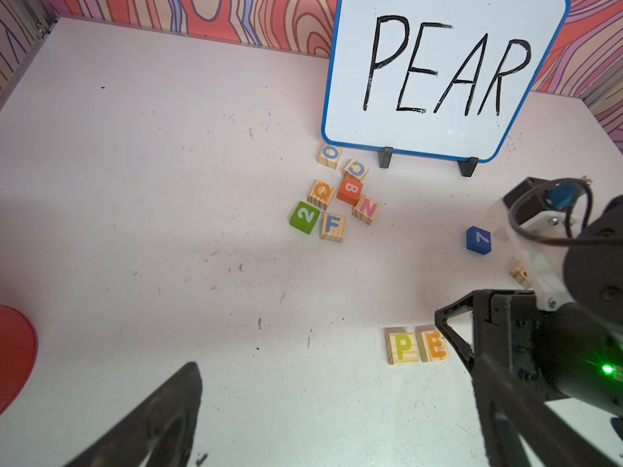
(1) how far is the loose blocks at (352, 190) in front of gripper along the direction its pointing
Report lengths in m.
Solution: approx. 0.291 m
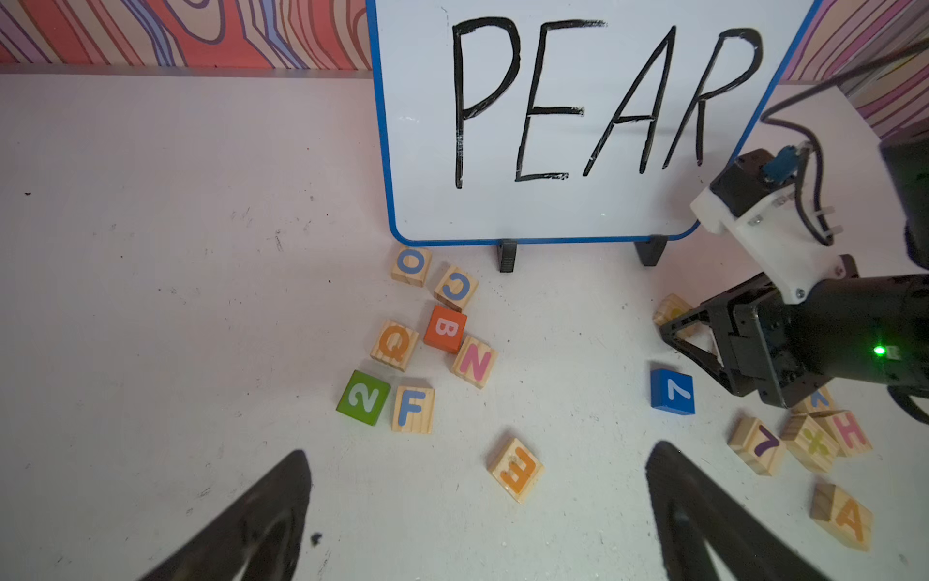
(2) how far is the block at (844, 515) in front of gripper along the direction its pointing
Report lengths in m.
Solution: approx. 0.086 m
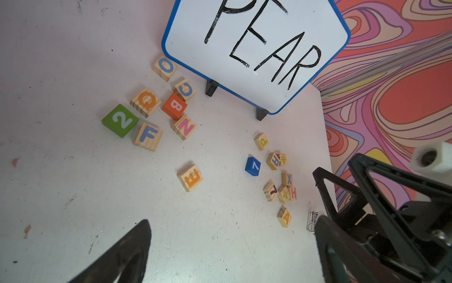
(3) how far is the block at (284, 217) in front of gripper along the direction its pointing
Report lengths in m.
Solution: approx. 0.195 m
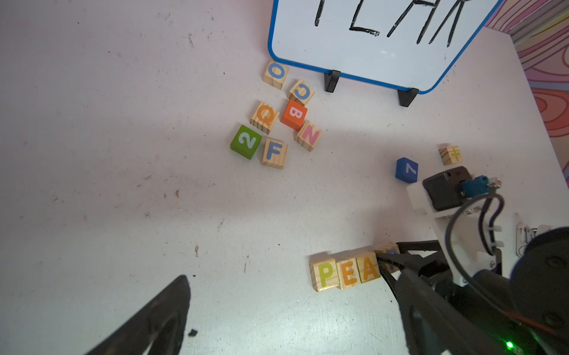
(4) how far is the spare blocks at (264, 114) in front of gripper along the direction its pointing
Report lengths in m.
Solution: approx. 0.209 m
